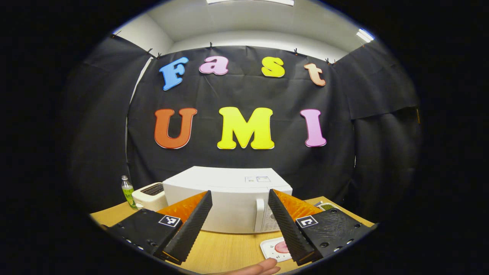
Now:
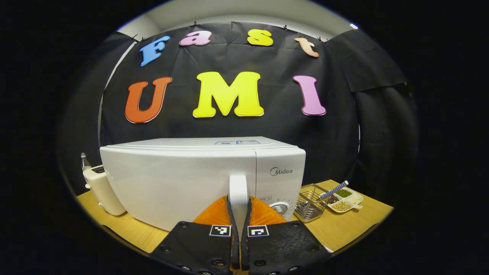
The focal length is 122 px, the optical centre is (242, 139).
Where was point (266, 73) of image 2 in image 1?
[278, 109]
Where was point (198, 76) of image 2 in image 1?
[220, 110]
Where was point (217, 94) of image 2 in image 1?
[237, 129]
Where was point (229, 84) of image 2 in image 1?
[246, 121]
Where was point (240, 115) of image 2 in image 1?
[256, 148]
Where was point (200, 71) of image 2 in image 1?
[221, 105]
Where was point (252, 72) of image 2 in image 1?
[266, 108]
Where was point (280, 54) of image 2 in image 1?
[291, 86]
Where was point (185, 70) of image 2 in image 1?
[208, 102]
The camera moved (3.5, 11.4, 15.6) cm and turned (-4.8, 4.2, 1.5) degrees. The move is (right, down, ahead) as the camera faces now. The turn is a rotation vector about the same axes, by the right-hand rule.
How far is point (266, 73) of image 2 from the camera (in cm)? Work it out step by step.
Match in image 1: (278, 109)
Lens distortion: too large to triangulate
Depth ≈ 53.9 cm
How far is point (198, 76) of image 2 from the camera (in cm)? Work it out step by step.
Match in image 1: (220, 110)
Lens distortion: too large to triangulate
Depth ≈ 51.2 cm
